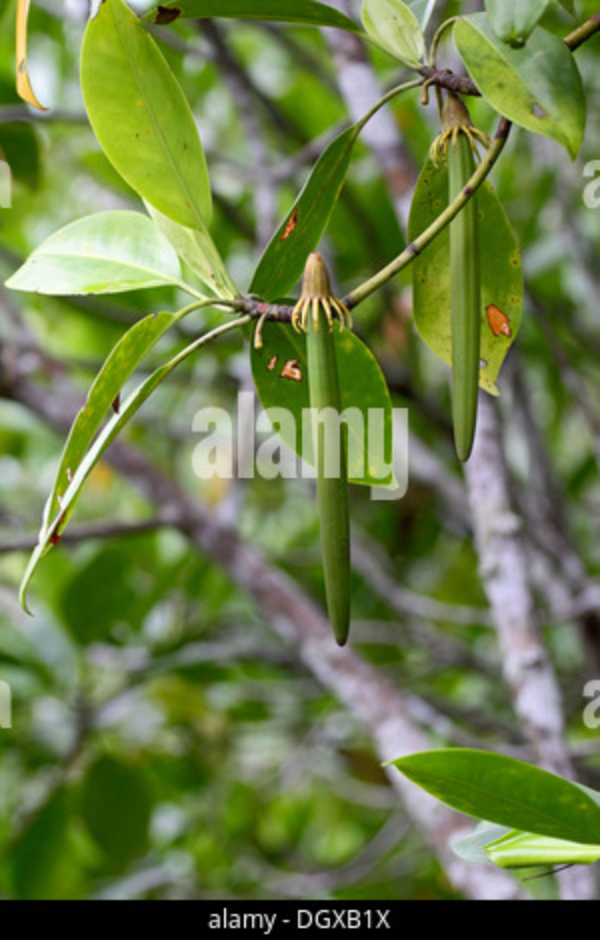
1. how far is the long green seed pod near (327, 439) from the yellow calyx near (319, 297) in real life
A. 56 mm
B. 37 mm
A
2. Can you tell how far the yellow calyx near (319, 297) is from the camera?
A. 1116 mm
B. 611 mm
B
3. Judge whether the point at (545, 59) lies more than 1000 mm away from the camera.
A. Yes
B. No
B
4. What is the depth value of the glossy green leaf near (93, 419)?
A. 642 mm
B. 110 mm
C. 198 mm
D. 357 mm
A
5. Where along the depth axis is the long green seed pod near (327, 439), counting from the camera?
A. 134 mm
B. 594 mm
C. 282 mm
B
6. Distance from the glossy green leaf near (93, 419) to the point at (545, 59)?
A. 220 mm
B. 120 mm
C. 403 mm
D. 66 mm
A
7. Depth of the point at (425, 47) from the viewer?
A. 649 mm
B. 285 mm
C. 981 mm
D. 430 mm
A
